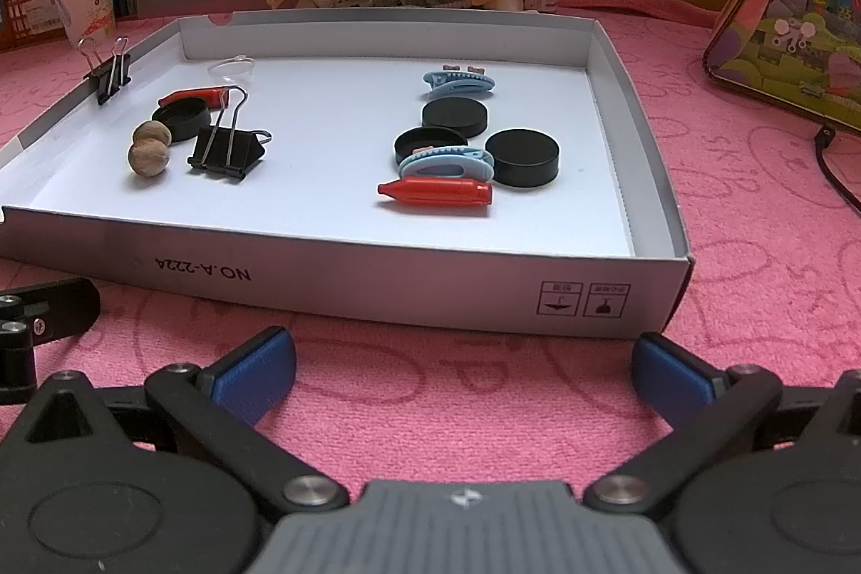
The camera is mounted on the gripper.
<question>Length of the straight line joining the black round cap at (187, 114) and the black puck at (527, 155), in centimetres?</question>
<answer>18.4cm.</answer>
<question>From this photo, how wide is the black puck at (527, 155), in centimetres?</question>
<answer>2.8cm.</answer>
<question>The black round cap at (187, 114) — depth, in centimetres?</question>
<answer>25.9cm.</answer>
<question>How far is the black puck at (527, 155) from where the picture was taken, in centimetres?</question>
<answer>22.7cm.</answer>
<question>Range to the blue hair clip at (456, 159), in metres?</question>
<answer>0.216m.</answer>
